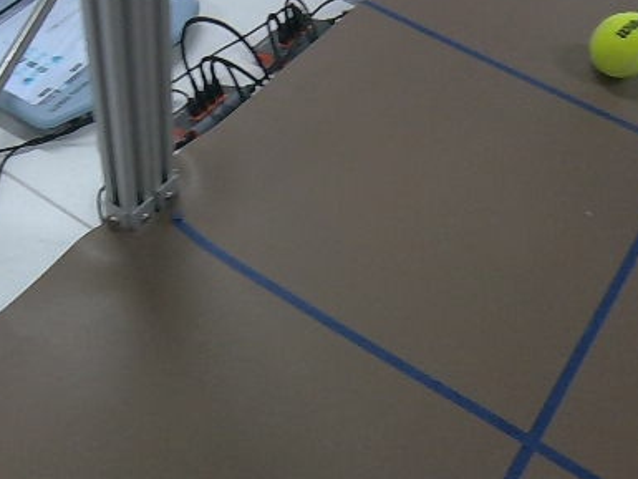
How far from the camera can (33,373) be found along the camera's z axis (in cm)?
57.4

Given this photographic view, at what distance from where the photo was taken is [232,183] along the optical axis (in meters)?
0.72

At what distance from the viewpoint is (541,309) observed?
671mm

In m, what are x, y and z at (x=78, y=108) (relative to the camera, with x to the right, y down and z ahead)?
(-0.277, -0.151, 0.876)

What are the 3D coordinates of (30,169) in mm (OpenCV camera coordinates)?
(-317, -77, 832)

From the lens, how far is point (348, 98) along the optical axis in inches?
32.12

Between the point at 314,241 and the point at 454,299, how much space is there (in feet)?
0.43

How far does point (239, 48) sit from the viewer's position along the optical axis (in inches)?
39.10

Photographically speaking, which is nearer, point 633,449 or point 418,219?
point 633,449

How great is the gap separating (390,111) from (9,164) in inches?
16.50

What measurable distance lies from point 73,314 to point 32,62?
0.43 meters

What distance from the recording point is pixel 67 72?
91.1cm

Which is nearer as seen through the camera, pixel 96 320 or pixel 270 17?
pixel 96 320

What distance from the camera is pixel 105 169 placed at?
2.052ft

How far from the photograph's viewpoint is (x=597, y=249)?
720mm

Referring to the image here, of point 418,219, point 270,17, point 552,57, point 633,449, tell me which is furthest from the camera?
point 270,17

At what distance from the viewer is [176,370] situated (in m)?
0.59

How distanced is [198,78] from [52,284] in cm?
38.9

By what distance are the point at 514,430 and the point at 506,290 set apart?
133 millimetres

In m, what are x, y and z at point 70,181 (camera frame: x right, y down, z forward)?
(-0.271, -0.064, 0.827)

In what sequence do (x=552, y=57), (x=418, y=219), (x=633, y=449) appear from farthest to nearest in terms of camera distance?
1. (x=552, y=57)
2. (x=418, y=219)
3. (x=633, y=449)

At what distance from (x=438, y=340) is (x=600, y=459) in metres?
0.15

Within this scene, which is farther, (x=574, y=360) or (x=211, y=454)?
(x=574, y=360)
